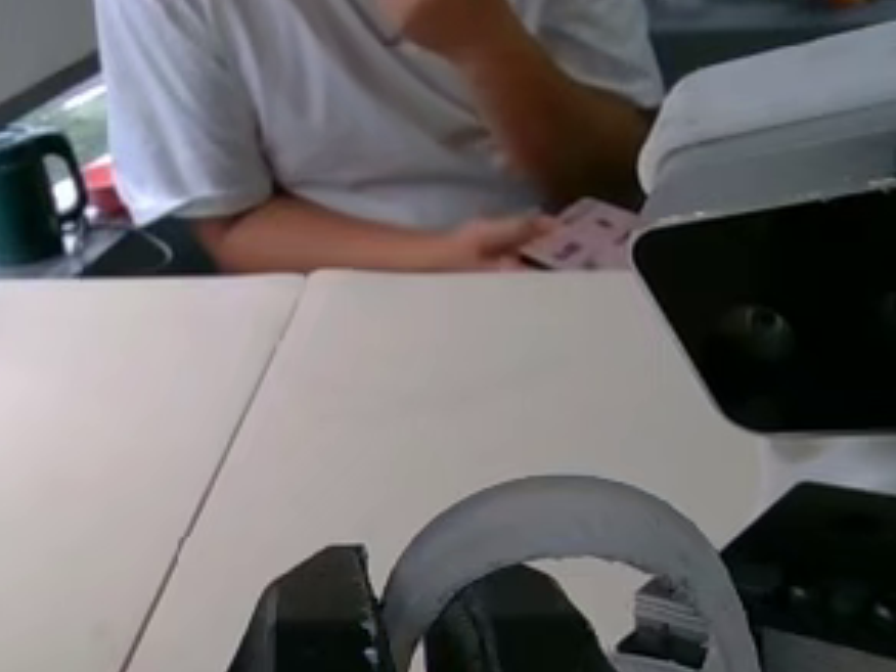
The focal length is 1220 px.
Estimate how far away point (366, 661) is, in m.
0.078
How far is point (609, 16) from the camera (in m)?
1.009
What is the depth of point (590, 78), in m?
1.014
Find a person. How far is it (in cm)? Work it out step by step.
Location: (351, 10)
Edge pixels: (96, 14), (645, 9)
Apparent size = √((645 − 96)² + (14 − 9)²) = 549 px
Real size ≈ 46.3 cm
Distance from the camera = focal length × real size ÷ apparent size = 1220 × 46.3 ÷ 549 = 102.9 cm
